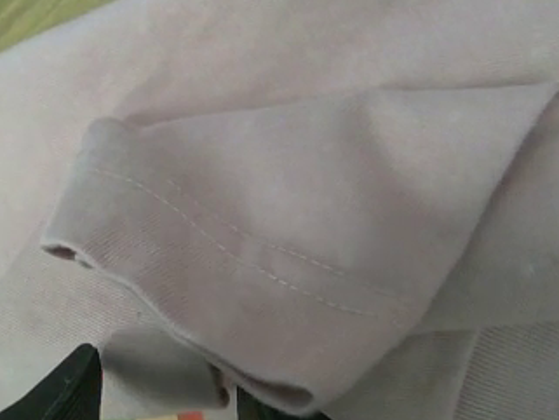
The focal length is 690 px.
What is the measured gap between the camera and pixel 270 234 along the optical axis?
5.40 inches

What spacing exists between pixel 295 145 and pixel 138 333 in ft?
0.194

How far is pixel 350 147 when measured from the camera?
13.5cm

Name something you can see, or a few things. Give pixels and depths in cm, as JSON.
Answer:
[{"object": "sleeve", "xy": [328, 234], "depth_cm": 13.5}]

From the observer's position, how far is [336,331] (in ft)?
0.443

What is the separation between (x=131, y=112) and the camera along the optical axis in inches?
6.68

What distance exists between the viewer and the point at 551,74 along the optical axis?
13.8 centimetres

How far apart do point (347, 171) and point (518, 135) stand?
0.030m

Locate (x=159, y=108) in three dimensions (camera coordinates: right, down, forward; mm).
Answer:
(-29, -24, 167)

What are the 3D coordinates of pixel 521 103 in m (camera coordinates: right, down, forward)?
(0.043, -0.019, 0.129)

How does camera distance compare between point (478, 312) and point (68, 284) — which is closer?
point (478, 312)

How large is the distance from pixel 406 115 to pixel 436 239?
0.94 inches

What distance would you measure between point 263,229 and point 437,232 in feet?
0.108

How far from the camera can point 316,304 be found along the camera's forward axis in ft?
0.444

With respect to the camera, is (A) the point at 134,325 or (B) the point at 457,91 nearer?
(B) the point at 457,91

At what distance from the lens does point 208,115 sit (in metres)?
0.149

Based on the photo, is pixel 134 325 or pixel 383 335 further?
pixel 134 325

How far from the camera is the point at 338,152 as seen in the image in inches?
5.34
